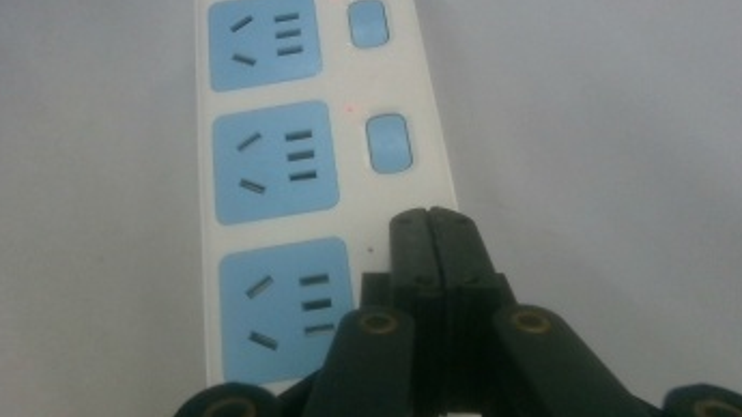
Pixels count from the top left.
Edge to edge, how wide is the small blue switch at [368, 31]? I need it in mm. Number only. 11
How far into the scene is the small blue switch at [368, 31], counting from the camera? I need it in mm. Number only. 144
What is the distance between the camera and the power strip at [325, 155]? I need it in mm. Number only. 131
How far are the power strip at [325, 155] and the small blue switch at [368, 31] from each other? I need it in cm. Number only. 4
